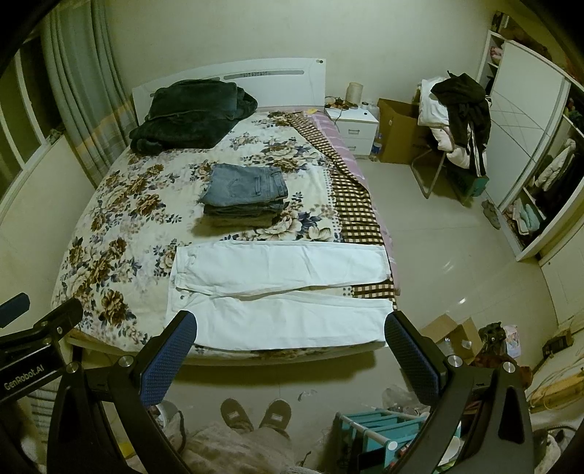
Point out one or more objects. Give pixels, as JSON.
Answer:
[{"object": "teal rack", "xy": [380, 427]}]

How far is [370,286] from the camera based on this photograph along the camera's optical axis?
29.99 inches

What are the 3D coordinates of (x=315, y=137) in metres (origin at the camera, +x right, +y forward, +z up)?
(0.168, 1.338, 0.728)

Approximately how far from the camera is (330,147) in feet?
4.132

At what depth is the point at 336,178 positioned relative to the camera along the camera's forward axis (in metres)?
1.056

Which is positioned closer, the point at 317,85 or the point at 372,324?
the point at 372,324

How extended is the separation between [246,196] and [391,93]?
2.130 metres

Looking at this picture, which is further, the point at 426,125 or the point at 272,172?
the point at 426,125

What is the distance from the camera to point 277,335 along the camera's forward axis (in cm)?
68.0

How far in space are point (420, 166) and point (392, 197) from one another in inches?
29.03

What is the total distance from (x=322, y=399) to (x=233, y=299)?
701mm

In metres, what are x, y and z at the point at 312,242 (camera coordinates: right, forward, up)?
(0.084, 0.836, 0.025)

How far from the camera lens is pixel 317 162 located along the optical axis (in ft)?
3.761

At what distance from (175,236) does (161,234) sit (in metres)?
0.079

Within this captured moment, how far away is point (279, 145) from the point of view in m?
1.272

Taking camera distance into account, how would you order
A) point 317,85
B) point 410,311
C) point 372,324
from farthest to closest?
point 317,85
point 410,311
point 372,324

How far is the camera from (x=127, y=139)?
148.7 cm

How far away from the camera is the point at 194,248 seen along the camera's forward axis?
0.822 meters
